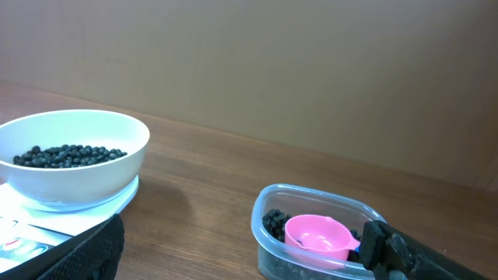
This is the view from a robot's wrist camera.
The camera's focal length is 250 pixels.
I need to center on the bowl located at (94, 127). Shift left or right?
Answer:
Left.
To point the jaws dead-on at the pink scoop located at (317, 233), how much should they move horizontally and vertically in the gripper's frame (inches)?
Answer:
3.4 inches right, 6.4 inches down.
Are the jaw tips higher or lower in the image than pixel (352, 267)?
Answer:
Higher.
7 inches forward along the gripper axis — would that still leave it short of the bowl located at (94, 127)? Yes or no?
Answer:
Yes.
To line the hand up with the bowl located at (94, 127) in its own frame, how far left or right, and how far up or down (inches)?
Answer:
9.1 inches left, 2.8 inches down.
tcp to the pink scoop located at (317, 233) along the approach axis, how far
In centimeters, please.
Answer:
16.3 centimeters.
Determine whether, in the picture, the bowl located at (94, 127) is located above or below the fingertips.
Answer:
Above.
